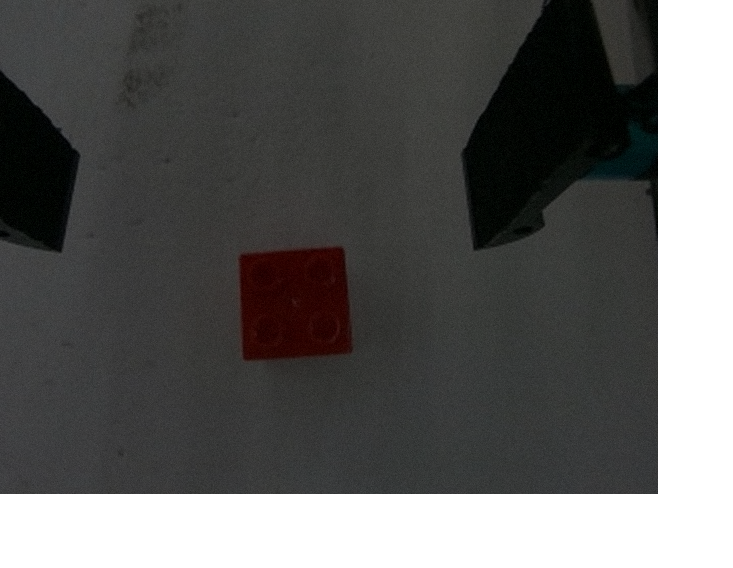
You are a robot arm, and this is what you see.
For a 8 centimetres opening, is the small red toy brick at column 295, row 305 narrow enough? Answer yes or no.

Yes

